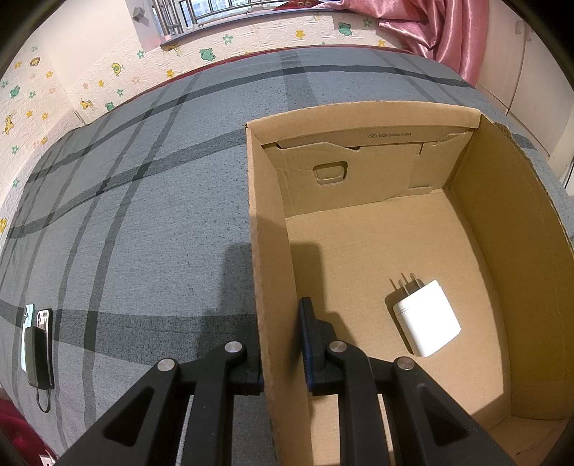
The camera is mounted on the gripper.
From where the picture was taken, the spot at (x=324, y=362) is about 0.073 meters away.
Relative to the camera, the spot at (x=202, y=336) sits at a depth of 0.180 meters.
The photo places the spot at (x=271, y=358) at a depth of 0.072 meters.
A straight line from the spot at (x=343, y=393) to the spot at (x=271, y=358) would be 0.028 meters long.
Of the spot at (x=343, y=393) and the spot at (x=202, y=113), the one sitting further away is the spot at (x=202, y=113).
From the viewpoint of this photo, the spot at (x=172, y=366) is 0.064 meters away.
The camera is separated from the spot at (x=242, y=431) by 0.134 meters.
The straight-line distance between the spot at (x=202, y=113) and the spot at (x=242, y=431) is 0.522 meters.
